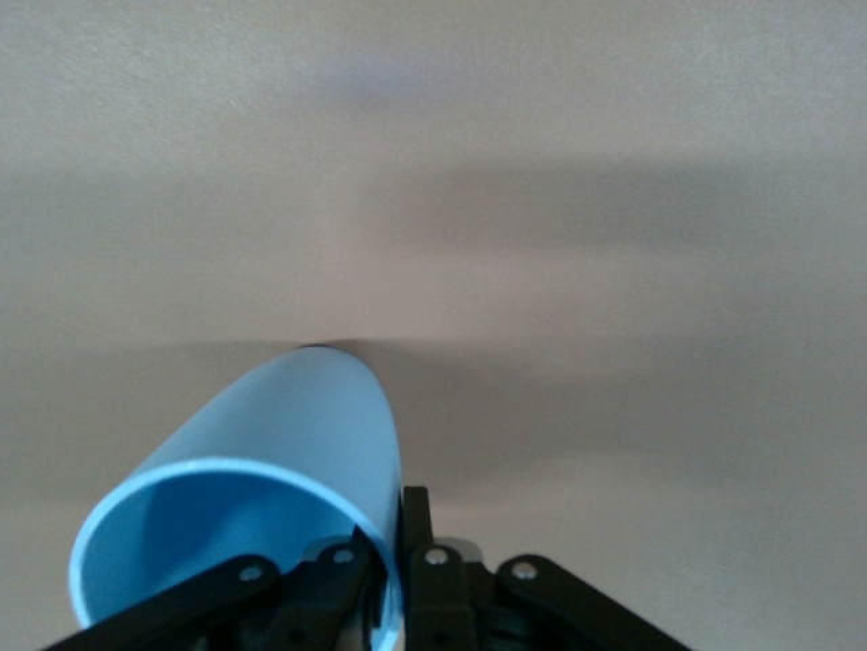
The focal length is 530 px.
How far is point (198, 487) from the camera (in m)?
0.175
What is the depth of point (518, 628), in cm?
10.5
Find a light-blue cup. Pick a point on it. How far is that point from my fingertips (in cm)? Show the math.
Where the fingertips would meet: pixel (402, 518), depth ≈ 16.4 cm
Light-blue cup: pixel (287, 461), depth ≈ 12.2 cm
Forward = object depth − fingertip depth = 12.2 − 16.4 = -4.2 cm
Right of the fingertips ≈ -2.4 cm
Down from the fingertips ≈ -2.9 cm
Distance = √(forward² + right² + down²) = √((-4.2)² + (-2.4)² + (-2.9)²) = 5.6 cm
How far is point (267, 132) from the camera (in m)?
0.183
